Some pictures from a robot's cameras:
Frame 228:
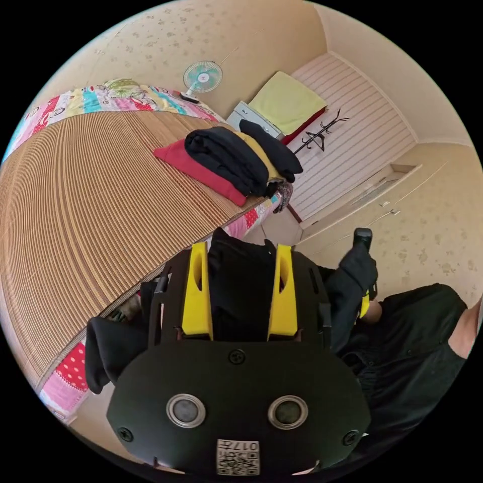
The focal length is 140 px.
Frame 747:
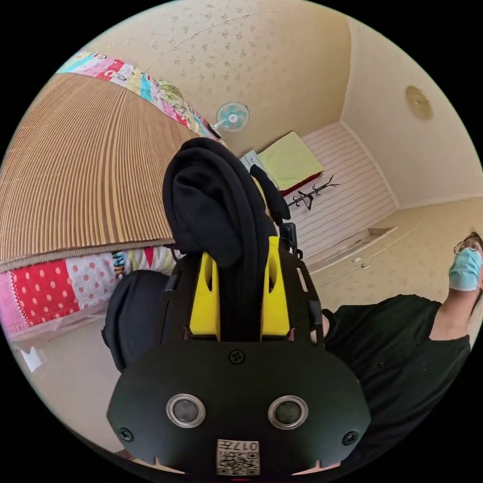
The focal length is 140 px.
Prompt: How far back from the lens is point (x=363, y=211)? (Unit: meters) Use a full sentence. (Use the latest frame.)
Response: The z-distance from the camera to point (x=363, y=211) is 2.1 m.

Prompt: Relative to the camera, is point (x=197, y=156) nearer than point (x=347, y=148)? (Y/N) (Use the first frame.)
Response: Y

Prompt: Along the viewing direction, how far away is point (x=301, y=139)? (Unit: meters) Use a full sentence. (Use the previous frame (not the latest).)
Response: The distance between the lens and point (x=301, y=139) is 1.8 m.

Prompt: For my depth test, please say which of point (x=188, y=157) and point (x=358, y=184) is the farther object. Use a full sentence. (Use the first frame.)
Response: Between point (x=188, y=157) and point (x=358, y=184), the object deeper in the scene is point (x=358, y=184).

